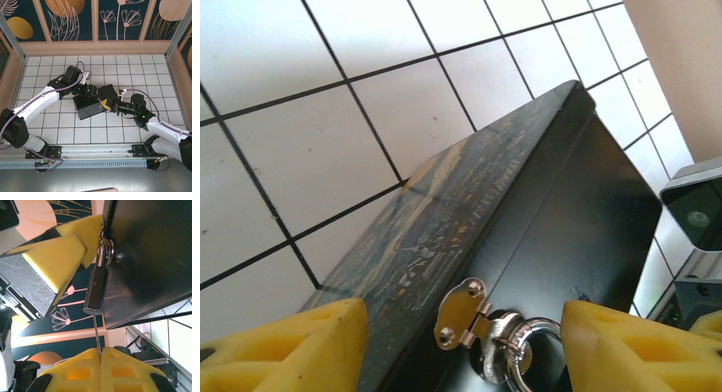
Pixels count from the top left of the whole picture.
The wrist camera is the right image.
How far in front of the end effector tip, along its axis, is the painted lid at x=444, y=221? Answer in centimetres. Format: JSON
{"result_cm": 5.7}
